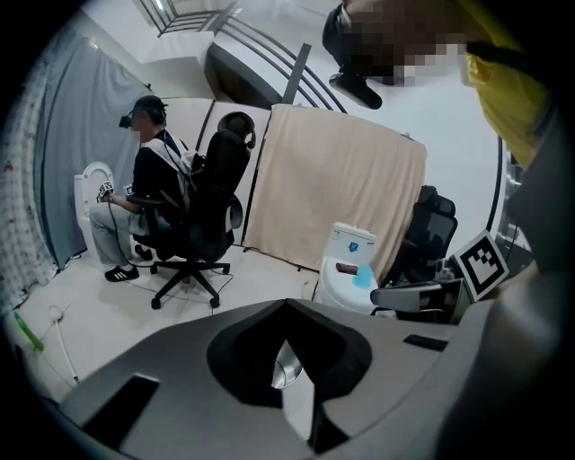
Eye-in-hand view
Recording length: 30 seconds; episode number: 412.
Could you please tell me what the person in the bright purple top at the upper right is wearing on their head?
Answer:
The top at the upper right is actually yellow, and that person seems to be wearing something dark on their head.
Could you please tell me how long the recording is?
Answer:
The recording is 30 seconds long.
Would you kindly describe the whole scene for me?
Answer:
This is a fisheye view of a bright indoor room with a pale floor, where someone in dark clothing and a headset is on the left with a white toilet in front of them. Another white toilet with a few items on its lid stands near a hanging cloth, and a person in yellow leans in at the upper right. Grey and black parts of the gripper fill the bottom of the view.
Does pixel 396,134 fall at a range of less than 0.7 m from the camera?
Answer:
no
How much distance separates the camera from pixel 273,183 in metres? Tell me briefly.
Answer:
Measured from the camera, pixel 273,183 is 1.40 m away.
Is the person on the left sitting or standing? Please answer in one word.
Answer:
Sitting
